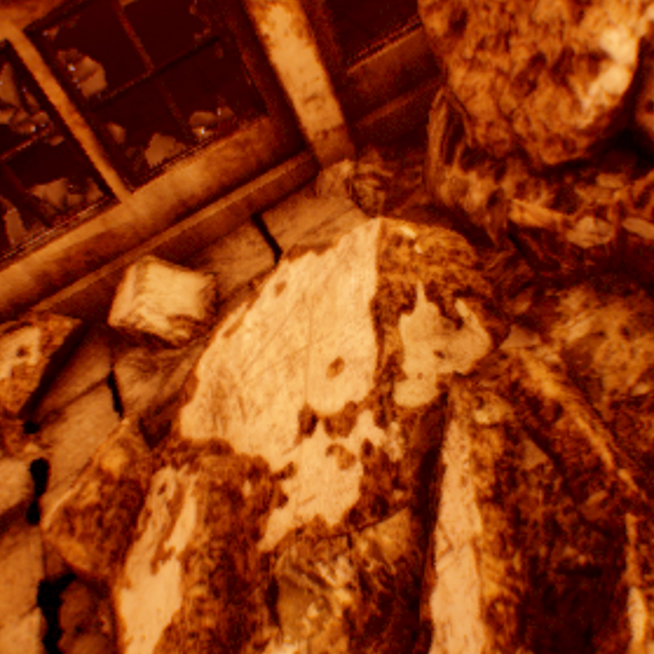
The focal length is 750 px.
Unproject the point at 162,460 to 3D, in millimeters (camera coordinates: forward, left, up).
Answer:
(4660, 1030, -831)

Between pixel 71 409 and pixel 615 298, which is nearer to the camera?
pixel 615 298

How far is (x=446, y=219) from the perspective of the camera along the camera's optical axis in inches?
229

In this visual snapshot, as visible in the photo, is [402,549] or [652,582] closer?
[652,582]

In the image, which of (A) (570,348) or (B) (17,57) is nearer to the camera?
(A) (570,348)

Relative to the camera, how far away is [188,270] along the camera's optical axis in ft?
20.6

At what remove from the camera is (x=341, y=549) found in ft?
11.6

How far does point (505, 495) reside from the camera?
3.17 m

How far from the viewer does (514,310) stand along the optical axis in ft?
13.1

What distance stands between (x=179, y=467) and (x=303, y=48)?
3.56 metres

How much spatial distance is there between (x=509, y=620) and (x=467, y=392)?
92 cm

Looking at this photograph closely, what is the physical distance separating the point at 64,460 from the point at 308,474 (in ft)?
9.24

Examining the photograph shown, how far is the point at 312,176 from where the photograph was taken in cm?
686

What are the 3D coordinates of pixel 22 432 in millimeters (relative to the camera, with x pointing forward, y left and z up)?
(6146, 2529, -870)

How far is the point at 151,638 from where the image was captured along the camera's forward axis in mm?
3923

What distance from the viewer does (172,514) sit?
4267mm

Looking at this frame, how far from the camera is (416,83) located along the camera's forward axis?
269 inches

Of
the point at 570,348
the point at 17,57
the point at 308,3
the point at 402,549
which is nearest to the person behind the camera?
the point at 402,549

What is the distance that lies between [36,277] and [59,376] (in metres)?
0.90

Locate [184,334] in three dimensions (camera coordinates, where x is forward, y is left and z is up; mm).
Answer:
(5979, 1153, -53)

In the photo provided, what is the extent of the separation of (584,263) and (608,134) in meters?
1.22

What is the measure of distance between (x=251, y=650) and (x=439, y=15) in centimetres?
428

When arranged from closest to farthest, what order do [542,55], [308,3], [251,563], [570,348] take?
[570,348]
[251,563]
[542,55]
[308,3]
